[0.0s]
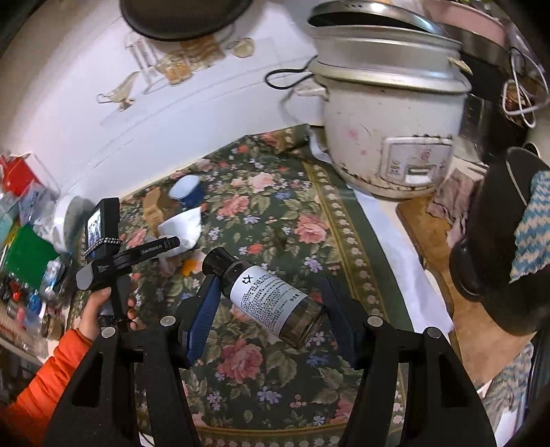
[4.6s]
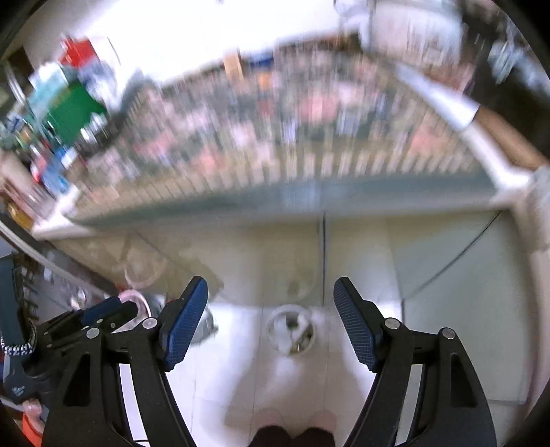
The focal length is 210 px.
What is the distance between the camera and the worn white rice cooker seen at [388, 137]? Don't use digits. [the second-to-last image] Two hundred six millimetres.
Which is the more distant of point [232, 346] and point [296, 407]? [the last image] Point [232, 346].
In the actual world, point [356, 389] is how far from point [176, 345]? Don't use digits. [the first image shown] Two hundred sixteen millimetres.
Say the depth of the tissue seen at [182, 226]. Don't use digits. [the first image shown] Three hundred sixty-two millimetres.
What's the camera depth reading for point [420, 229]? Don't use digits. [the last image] Two hundred fifty-two millimetres.
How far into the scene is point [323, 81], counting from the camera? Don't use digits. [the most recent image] Three hundred eighteen millimetres.
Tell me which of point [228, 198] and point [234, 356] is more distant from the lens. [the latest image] Point [234, 356].
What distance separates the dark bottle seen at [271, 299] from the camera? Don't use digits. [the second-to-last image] Ninety-seven millimetres.
